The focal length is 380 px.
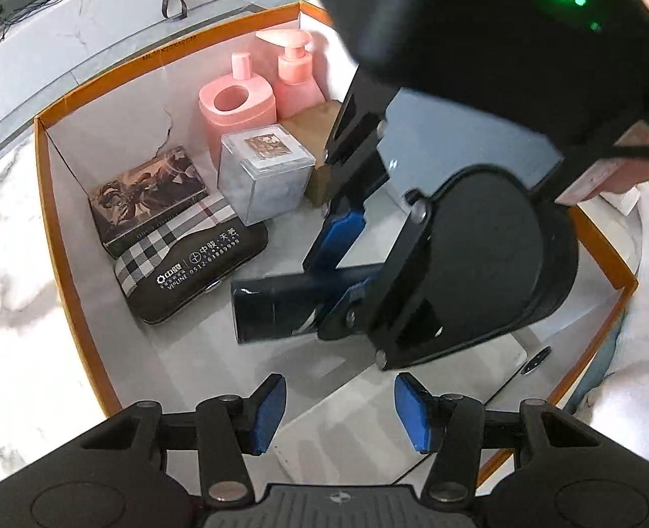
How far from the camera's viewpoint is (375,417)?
192 mm

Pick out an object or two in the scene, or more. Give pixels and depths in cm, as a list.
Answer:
- bottle [278, 304]: 17.2 cm

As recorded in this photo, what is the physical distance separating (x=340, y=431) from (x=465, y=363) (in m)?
0.090

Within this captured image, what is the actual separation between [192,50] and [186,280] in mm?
154

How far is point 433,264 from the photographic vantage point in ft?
0.337

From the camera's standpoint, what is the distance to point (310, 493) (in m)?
0.057

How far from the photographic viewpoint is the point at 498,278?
8.2 cm

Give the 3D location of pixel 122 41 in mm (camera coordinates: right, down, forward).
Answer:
(-810, -902, 1141)

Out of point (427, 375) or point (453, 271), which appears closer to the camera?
point (453, 271)

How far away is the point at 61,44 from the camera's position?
95.5cm

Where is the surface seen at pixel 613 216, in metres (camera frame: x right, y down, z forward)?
(0.290, -0.054, 0.294)

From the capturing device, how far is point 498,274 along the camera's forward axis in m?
0.082

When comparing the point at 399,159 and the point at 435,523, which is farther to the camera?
the point at 399,159

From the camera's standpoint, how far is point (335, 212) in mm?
166

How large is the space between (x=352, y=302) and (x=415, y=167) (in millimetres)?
68

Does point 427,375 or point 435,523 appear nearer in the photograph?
point 435,523

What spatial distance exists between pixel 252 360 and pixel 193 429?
0.135m

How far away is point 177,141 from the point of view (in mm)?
255
